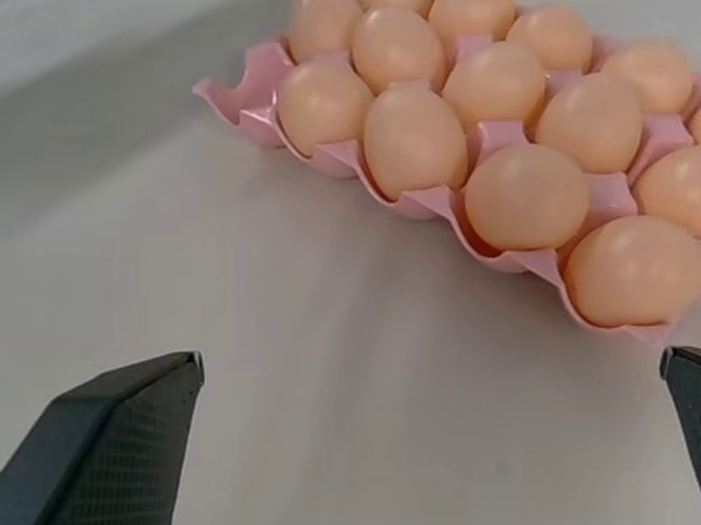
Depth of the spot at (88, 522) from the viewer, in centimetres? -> about 6.5 centimetres
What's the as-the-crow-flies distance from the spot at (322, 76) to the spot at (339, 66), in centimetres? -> about 1.1 centimetres
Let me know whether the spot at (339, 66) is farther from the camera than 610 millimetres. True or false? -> false
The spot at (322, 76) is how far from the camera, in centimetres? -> about 27.5 centimetres
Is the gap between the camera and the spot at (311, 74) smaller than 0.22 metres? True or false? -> false
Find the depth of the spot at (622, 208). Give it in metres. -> about 0.229 metres
